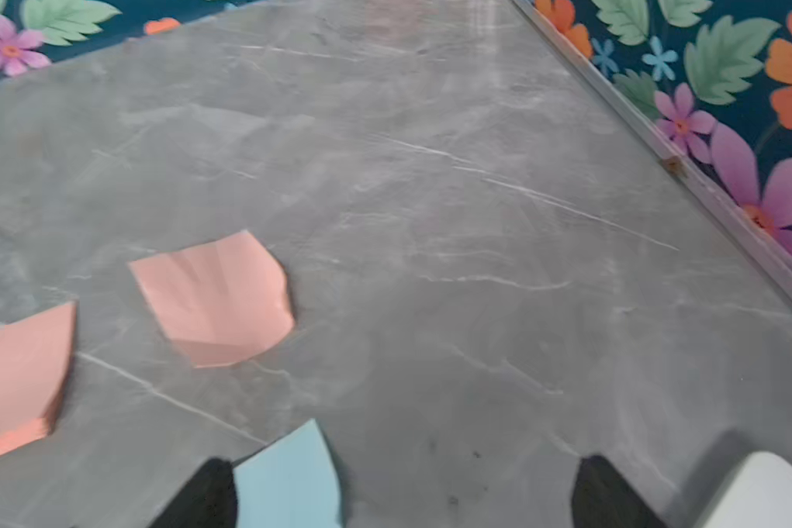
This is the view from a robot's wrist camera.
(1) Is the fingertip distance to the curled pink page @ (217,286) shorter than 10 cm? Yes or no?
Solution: no
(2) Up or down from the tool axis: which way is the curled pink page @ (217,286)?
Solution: down
